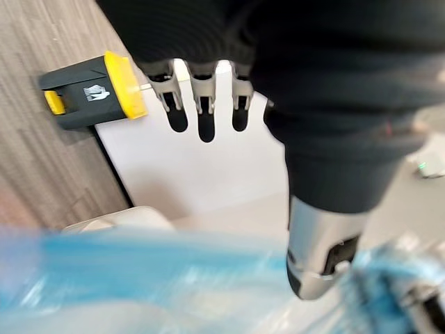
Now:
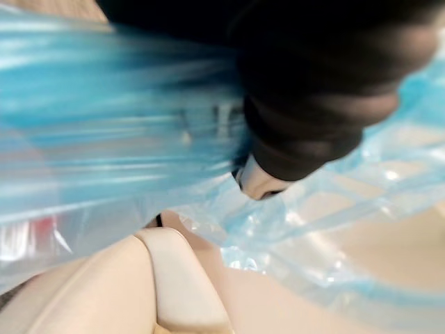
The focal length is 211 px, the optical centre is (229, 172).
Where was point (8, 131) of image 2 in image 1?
out of view
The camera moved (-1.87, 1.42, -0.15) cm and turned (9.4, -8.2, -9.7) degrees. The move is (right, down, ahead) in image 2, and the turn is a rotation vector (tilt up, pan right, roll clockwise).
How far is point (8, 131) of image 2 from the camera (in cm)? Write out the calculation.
In image 1: out of view, so can't triangulate
Depth by eye ≈ 9.5 cm
